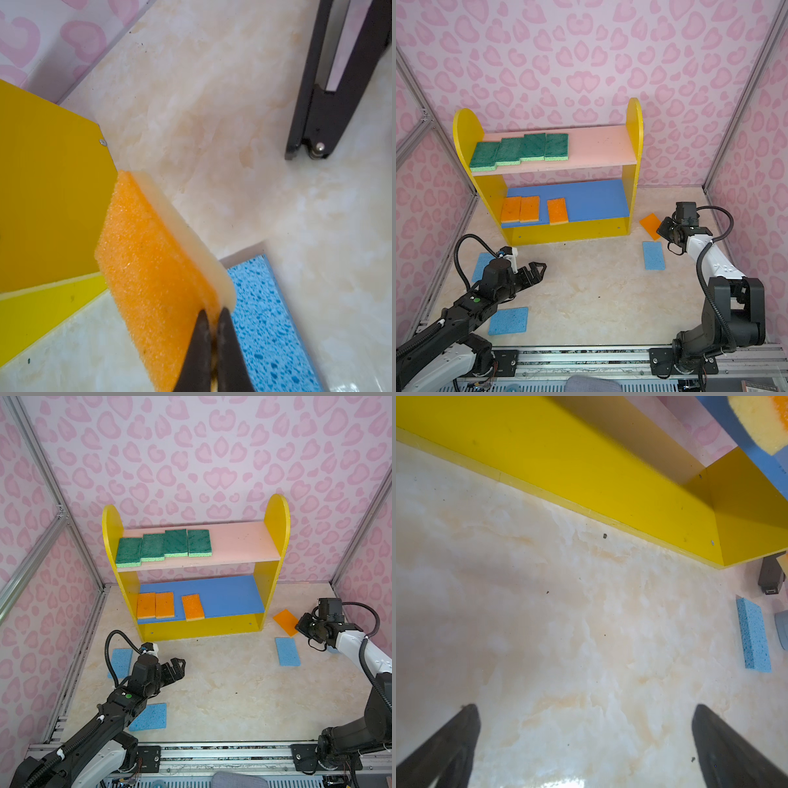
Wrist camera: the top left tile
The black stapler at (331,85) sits 16 cm from the camera.
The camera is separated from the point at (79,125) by 28 cm.
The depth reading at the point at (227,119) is 23 cm.
